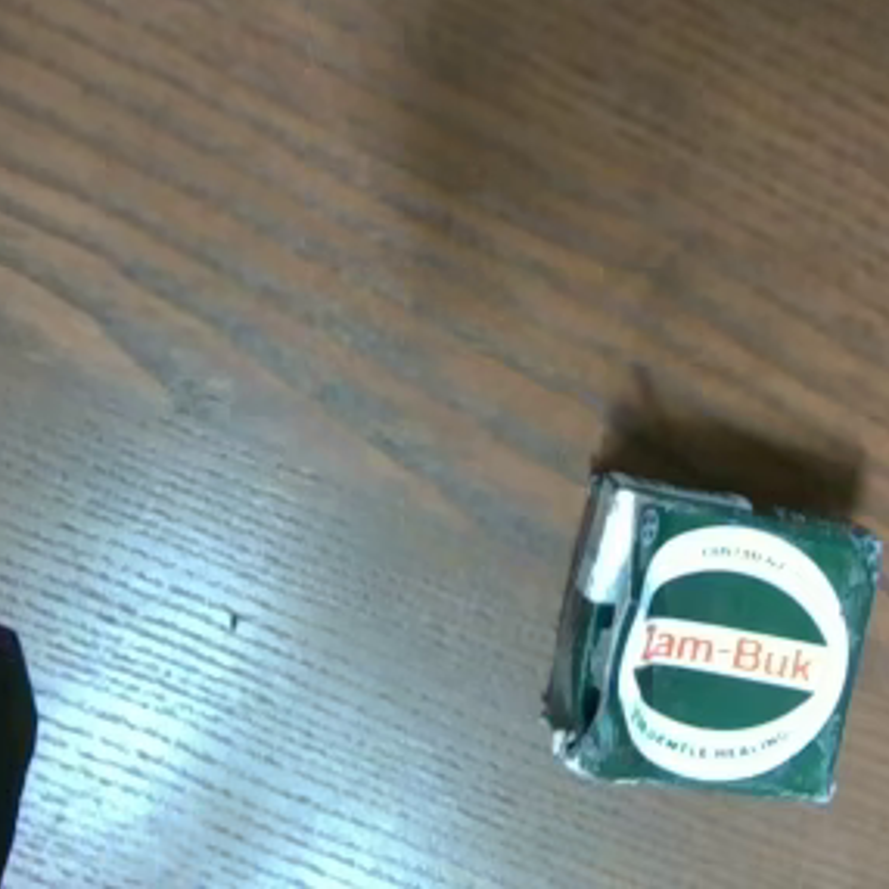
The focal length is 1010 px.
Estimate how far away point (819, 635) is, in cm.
22.0
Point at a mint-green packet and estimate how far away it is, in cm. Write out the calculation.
Pixel: (722, 595)
Endpoints: (565, 617), (854, 678)
Span in pixels = sqrt((854 - 565)**2 + (678 - 617)**2) = 295 px
Physical span ~ 6.5 cm
Distance from the camera = focal length * physical span / span in pixels = 1010 * 6.5 / 295 = 22.3 cm
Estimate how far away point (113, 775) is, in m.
0.236
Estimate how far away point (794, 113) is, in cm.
24.1
